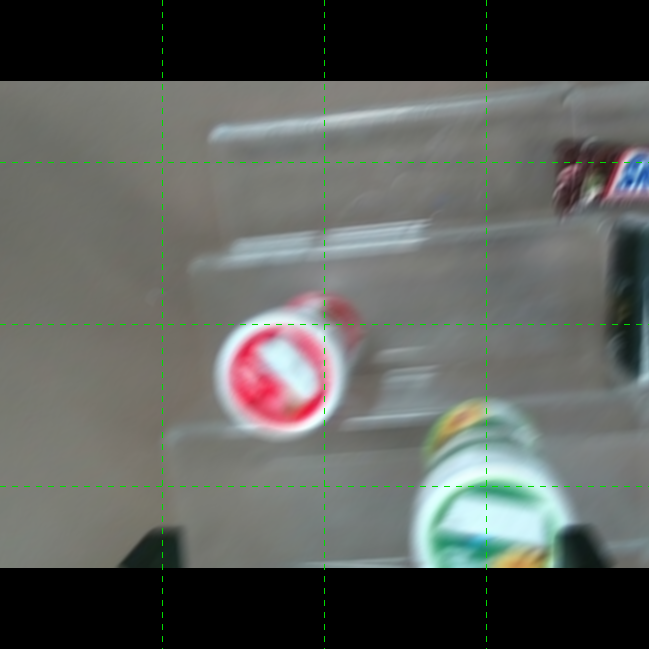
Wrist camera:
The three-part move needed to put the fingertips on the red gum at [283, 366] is 47 mm to the left, 15 mm up and 125 mm forward.
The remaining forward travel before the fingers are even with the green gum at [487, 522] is 60 mm.
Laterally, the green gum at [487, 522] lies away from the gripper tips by 35 mm to the right.
